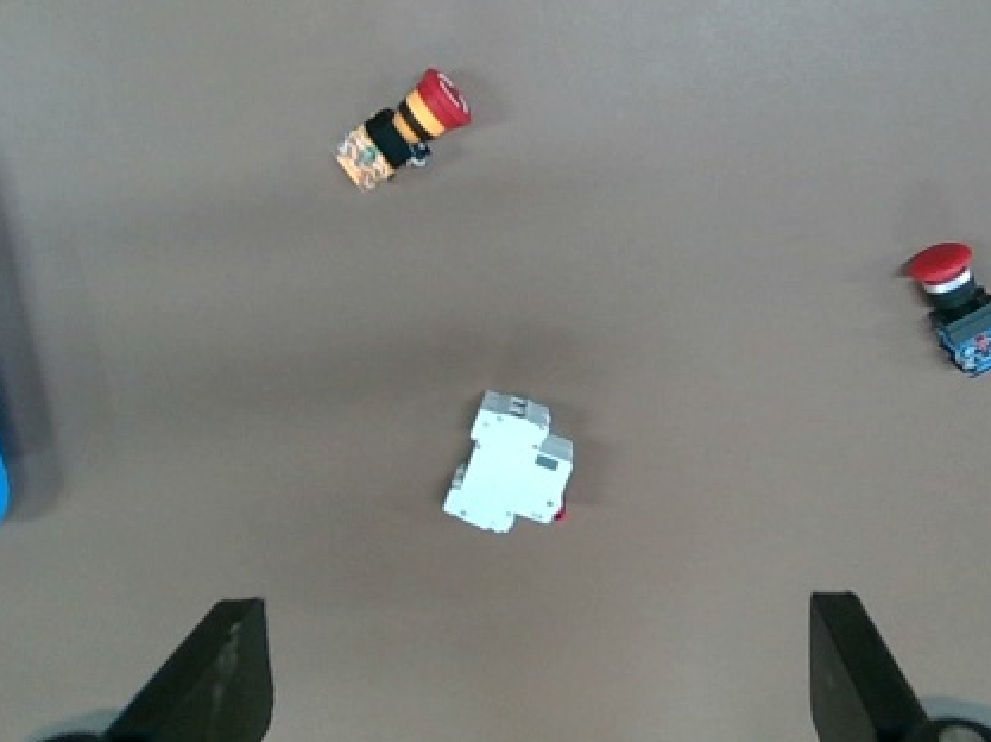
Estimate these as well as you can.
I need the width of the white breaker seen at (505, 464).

Maybe 6.5 cm.

